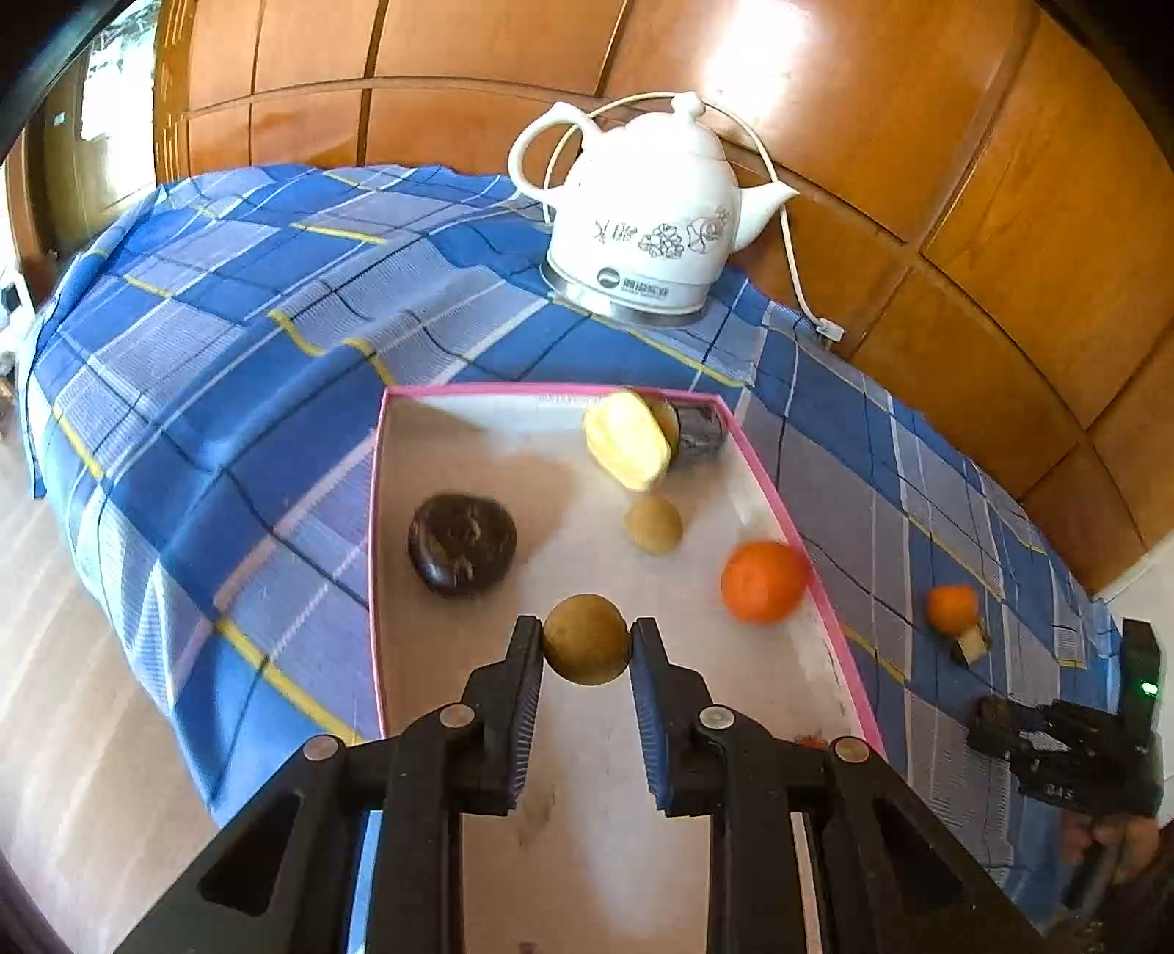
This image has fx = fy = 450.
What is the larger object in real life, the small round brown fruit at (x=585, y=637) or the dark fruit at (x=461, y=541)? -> The dark fruit.
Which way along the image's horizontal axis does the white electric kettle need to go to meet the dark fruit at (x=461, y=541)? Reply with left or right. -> Left.
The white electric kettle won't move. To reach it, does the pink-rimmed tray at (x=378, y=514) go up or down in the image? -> Up.
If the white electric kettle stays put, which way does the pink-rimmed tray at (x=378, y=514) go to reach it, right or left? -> Right.
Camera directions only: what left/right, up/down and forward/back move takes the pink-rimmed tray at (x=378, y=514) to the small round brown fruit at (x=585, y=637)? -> 79 mm right, 30 mm down, 52 mm back.
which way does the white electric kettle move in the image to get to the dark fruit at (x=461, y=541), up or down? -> Down.
